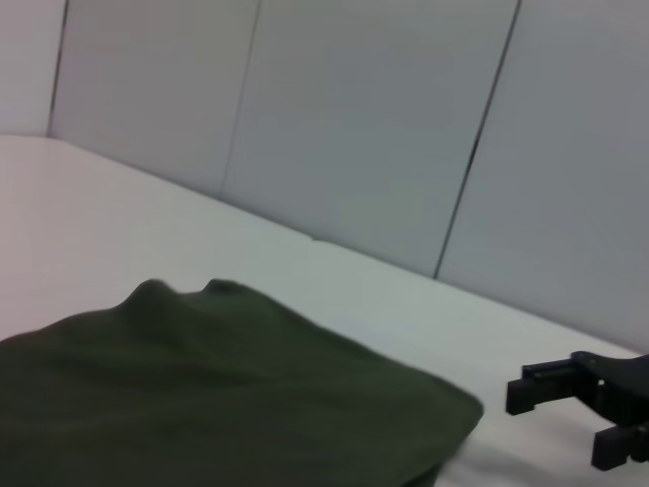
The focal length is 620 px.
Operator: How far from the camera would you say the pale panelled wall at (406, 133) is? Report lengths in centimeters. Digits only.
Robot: 87.9
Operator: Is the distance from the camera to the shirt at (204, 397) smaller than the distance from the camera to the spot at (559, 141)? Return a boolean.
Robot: True
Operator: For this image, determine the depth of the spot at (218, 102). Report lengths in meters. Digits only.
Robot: 1.010
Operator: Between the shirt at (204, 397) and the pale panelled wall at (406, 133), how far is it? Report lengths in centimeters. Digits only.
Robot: 57.8
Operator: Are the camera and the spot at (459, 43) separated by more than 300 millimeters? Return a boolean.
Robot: True
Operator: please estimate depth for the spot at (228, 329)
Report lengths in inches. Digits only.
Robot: 20.4
